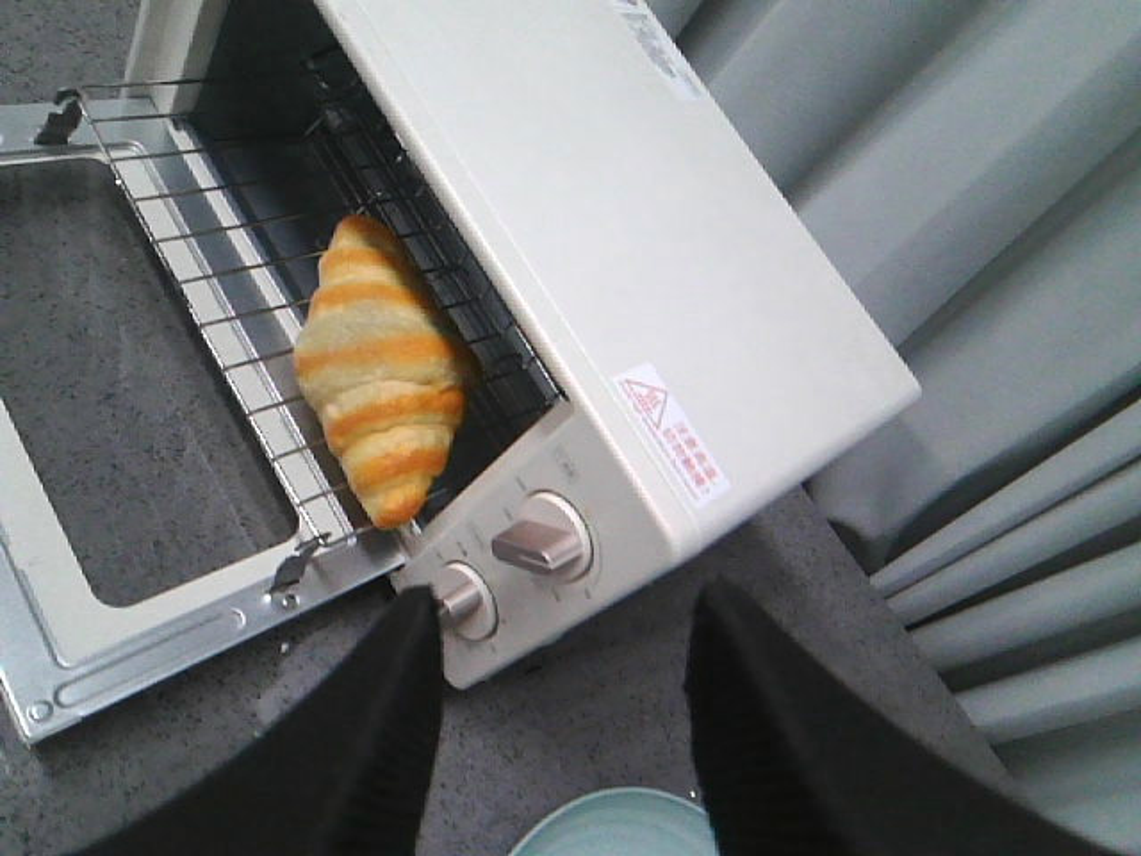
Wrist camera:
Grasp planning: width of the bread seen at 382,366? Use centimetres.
6.7 cm
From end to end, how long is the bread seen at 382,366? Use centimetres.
11.8 cm
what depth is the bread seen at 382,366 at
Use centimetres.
36.9 cm
